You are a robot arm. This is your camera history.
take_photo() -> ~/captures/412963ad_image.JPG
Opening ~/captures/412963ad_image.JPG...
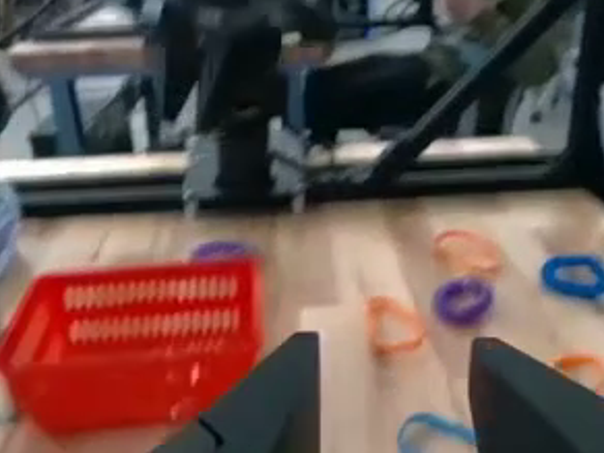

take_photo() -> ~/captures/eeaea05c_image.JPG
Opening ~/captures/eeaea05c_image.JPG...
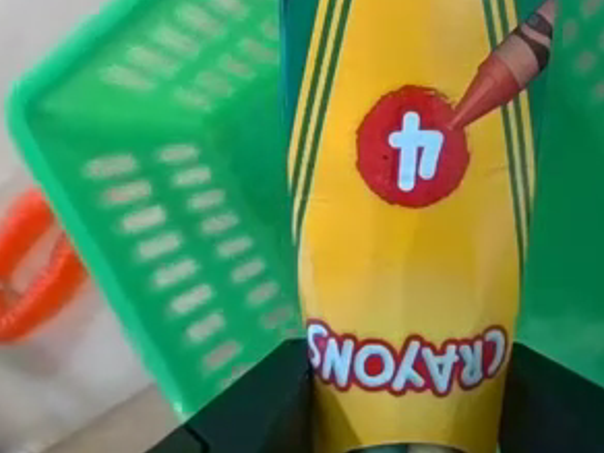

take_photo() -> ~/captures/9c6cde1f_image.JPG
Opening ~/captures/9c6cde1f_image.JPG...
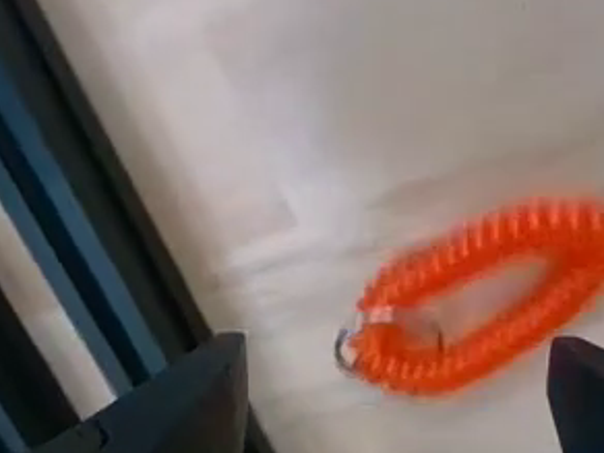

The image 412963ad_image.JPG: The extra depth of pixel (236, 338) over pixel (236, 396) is 394 millimetres.
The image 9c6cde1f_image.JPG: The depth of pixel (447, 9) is 129 millimetres.
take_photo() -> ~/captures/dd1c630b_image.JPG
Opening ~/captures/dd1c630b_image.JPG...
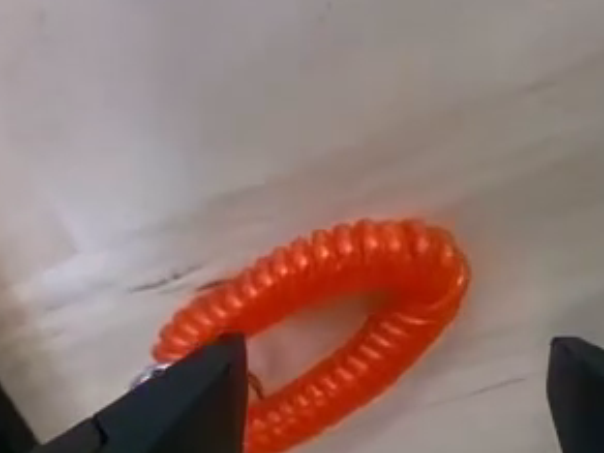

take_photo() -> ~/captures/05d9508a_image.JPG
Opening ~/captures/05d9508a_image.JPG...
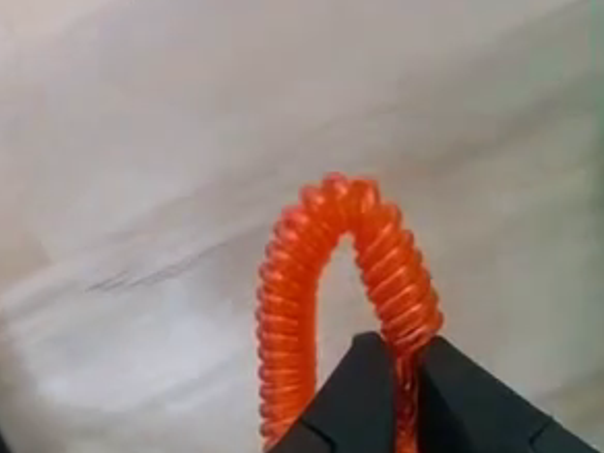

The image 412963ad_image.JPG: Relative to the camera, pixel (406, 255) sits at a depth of 588 millimetres.
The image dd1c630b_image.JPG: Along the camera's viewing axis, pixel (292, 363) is 121 millimetres out.
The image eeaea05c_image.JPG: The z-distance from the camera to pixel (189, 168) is 175 millimetres.
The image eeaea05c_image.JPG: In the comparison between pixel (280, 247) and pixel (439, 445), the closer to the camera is pixel (439, 445).
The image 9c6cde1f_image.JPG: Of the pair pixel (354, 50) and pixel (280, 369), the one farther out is pixel (280, 369).
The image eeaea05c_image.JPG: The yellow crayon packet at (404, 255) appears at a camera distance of 82 millimetres.
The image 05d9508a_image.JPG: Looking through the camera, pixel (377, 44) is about 150 millimetres away.
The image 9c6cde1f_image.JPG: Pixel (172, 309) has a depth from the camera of 162 millimetres.
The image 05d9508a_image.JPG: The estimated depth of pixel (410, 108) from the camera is 150 millimetres.
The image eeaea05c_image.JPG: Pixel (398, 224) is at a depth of 81 millimetres.
